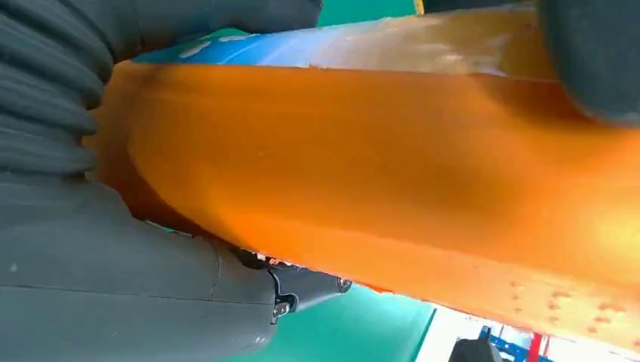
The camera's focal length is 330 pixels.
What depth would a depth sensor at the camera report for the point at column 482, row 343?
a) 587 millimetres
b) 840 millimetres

b

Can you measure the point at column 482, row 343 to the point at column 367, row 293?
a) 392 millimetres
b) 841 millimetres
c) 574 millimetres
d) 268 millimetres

c

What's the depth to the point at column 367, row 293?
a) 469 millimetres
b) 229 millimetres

a

